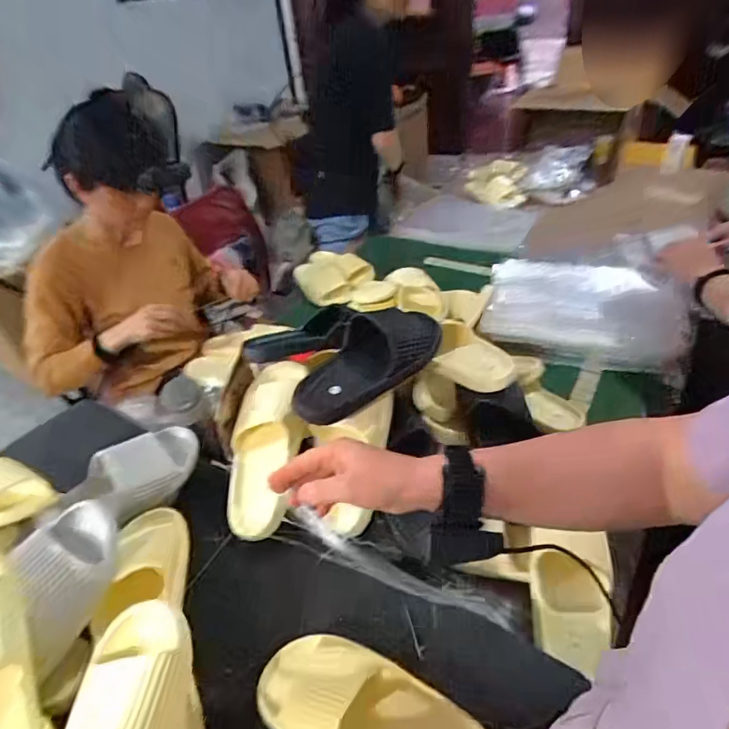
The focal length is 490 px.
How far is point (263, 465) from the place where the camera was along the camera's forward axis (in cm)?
69.5

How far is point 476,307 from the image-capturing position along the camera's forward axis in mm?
1144

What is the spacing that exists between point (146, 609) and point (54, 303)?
32.28 inches

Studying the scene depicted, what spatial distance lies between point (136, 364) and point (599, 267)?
1.141m

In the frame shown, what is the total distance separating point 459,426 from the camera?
0.746 meters

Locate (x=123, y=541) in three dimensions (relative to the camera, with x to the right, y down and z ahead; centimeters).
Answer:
(-29.3, 21.4, 58.9)

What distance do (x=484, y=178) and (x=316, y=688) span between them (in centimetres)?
168.5

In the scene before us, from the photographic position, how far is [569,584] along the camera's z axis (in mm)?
645

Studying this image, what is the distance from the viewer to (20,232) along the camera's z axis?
2045 millimetres

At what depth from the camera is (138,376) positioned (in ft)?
3.785

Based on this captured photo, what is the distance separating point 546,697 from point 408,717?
14.9 centimetres

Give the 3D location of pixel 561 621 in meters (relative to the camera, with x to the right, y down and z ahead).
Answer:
(0.255, 0.332, 0.627)

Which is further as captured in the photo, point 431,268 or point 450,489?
point 431,268

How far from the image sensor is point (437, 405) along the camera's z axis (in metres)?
0.765

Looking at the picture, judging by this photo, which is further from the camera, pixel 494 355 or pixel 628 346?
pixel 628 346

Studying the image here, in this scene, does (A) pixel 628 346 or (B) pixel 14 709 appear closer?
(B) pixel 14 709

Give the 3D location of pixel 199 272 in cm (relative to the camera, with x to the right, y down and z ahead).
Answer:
(-47.6, -26.4, 139.6)

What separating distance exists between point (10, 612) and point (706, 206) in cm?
219.5

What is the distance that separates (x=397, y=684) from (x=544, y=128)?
1822mm

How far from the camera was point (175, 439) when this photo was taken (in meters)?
0.745

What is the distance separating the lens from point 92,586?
53.1 centimetres

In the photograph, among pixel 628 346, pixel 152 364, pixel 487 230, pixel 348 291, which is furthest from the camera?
pixel 487 230

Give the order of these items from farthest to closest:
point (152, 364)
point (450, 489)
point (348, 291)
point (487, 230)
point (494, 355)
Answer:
point (487, 230) > point (348, 291) > point (152, 364) > point (494, 355) > point (450, 489)
